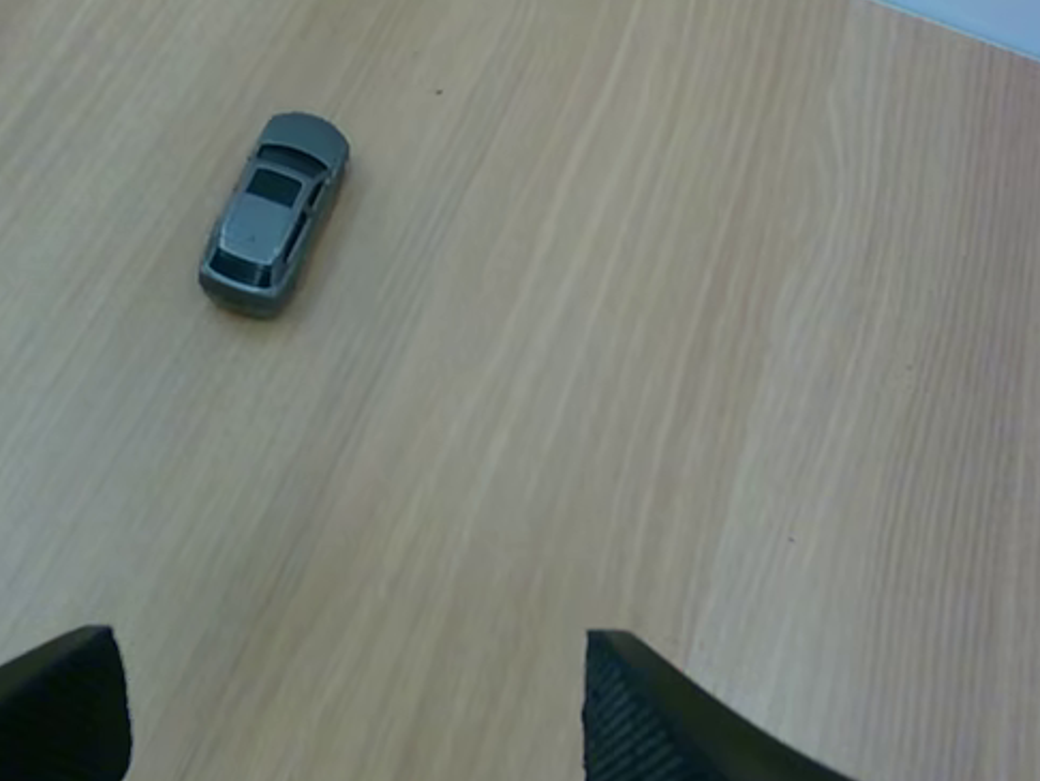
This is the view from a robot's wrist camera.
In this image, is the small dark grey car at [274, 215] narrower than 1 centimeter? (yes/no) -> No.
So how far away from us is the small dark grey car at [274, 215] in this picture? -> 0.231 meters.
